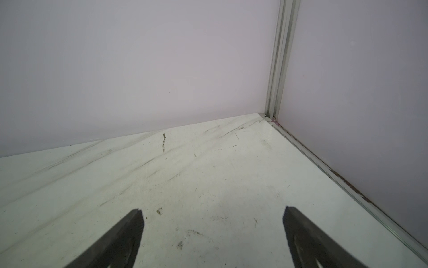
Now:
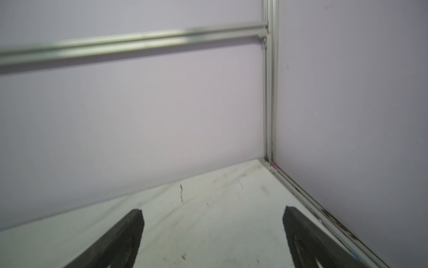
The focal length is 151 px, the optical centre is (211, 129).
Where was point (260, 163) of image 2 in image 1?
[260, 117]
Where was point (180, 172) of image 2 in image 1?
[164, 120]
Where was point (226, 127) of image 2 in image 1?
[225, 67]
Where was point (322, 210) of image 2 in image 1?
[330, 170]
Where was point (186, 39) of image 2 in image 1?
out of view
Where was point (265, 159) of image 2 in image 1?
[266, 114]
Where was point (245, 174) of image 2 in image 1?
[242, 127]
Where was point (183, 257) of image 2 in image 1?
[158, 212]
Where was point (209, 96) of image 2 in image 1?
[207, 17]
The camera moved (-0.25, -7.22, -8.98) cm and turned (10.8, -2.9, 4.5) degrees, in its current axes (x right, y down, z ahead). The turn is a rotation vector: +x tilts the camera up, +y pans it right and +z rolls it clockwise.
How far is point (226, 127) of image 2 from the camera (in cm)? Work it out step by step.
Match in image 1: (225, 67)
Lens distortion: small, but non-square pixels can throw off triangulation
Depth ≈ 50.7 cm
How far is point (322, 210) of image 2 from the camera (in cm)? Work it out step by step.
Match in image 1: (330, 170)
Lens distortion: small, but non-square pixels can throw off triangulation
Depth ≈ 37.4 cm
